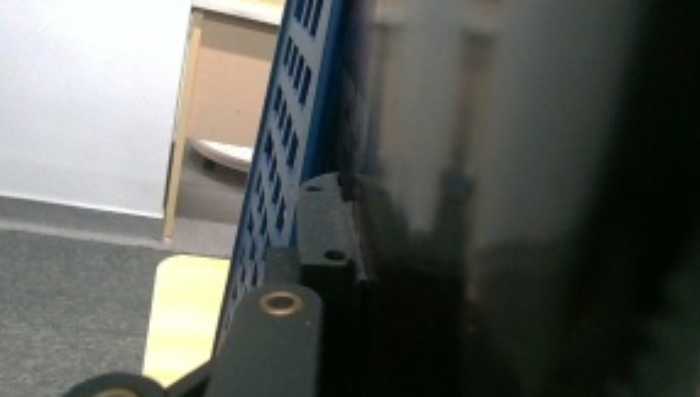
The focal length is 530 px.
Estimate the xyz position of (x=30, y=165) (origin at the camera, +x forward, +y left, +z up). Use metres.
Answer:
(1.344, 0.857, 0.089)

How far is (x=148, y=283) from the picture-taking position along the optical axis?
1344 mm

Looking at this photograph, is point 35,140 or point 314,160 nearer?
point 314,160

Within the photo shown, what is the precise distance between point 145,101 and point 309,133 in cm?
134.0

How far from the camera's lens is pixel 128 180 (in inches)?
56.30

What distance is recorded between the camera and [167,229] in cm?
152.5

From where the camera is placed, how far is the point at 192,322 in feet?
1.19

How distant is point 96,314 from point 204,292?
94.4cm

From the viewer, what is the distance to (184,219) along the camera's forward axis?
1674 mm

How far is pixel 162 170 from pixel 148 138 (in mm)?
101

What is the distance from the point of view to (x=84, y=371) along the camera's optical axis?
1.03m

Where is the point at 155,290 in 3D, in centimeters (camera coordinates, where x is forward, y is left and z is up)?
(38.2, 14.4, -6.8)

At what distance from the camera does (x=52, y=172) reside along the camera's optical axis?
4.486 ft

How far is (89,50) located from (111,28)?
8.0cm

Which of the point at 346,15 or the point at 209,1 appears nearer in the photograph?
the point at 346,15

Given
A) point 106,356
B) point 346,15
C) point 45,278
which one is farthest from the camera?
point 45,278

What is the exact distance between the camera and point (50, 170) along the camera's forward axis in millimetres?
1364
